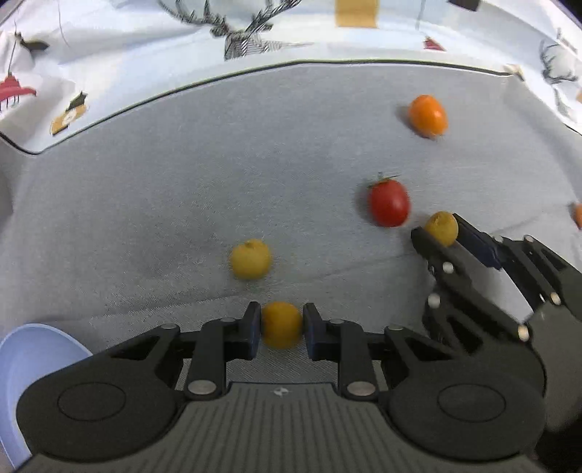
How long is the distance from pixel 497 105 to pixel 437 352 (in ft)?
1.012

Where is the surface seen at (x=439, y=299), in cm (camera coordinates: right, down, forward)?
(8.1, 2.9, 12.2)

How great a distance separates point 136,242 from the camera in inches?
6.62

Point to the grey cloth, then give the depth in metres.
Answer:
(182,182), 0.182 metres

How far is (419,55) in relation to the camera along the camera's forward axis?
0.223 m

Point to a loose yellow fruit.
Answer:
(251, 258)

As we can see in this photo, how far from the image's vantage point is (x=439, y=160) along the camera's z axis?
0.190m

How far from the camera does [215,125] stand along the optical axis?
19.7cm

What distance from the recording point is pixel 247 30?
24.1cm

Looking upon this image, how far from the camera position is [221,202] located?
0.582 feet

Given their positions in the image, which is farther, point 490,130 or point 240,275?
point 490,130

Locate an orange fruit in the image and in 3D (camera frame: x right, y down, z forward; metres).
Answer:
[427, 115], at (0.120, -0.108, 0.185)

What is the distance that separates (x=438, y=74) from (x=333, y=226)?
0.739 feet

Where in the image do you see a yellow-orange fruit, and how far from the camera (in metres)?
[282, 330], 0.128 metres

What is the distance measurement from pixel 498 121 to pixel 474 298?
234mm

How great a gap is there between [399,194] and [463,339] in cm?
9.5

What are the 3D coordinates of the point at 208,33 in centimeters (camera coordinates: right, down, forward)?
(-9.1, -25.1, 24.1)

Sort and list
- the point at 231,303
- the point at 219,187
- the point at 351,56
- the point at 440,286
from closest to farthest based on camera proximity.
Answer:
the point at 440,286, the point at 231,303, the point at 219,187, the point at 351,56

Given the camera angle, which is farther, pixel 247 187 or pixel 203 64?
pixel 203 64

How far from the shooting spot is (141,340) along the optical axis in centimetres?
8.0

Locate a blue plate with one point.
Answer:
(22,364)

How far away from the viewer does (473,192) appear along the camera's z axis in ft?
0.595
